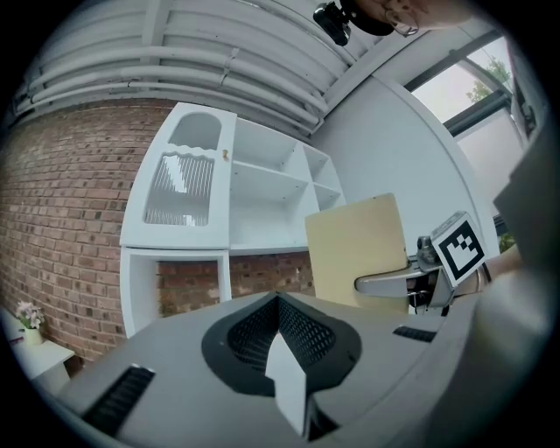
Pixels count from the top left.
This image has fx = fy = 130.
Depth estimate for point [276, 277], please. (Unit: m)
0.751
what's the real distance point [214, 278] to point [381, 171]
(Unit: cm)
133.1
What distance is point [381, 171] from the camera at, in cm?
85.3
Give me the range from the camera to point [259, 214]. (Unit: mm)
737
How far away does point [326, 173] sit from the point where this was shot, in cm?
91.2
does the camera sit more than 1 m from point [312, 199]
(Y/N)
N
